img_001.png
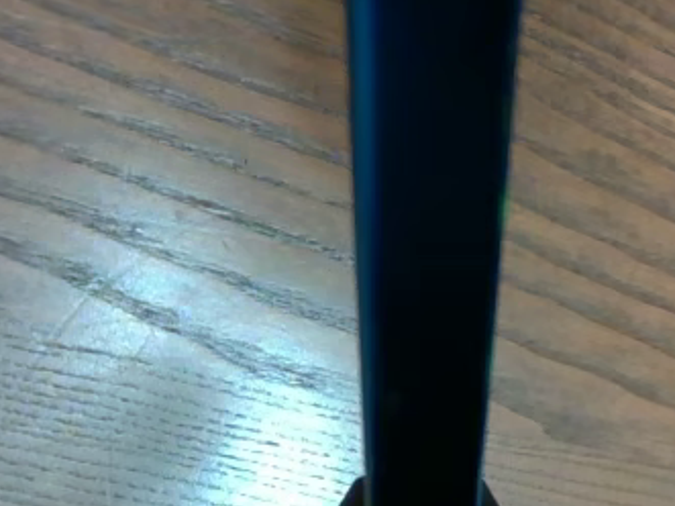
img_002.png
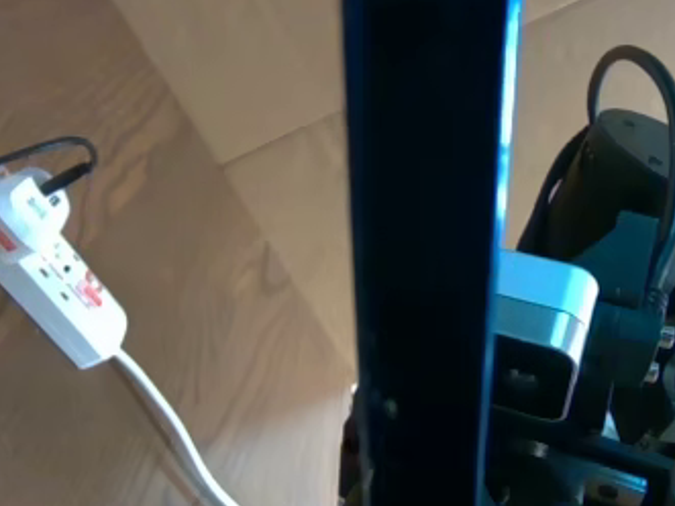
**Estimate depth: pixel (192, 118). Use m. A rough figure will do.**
0.91 m

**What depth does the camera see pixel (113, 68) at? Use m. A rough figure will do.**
0.78 m

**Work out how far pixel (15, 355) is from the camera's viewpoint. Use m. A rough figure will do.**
0.49 m

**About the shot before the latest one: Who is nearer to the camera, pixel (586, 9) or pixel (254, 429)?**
pixel (586, 9)

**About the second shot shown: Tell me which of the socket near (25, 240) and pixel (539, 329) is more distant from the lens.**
the socket near (25, 240)

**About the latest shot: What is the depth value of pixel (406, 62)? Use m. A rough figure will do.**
0.05 m

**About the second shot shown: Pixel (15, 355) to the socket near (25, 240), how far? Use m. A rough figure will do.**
0.08 m

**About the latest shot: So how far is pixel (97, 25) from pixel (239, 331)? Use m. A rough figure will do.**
0.38 m

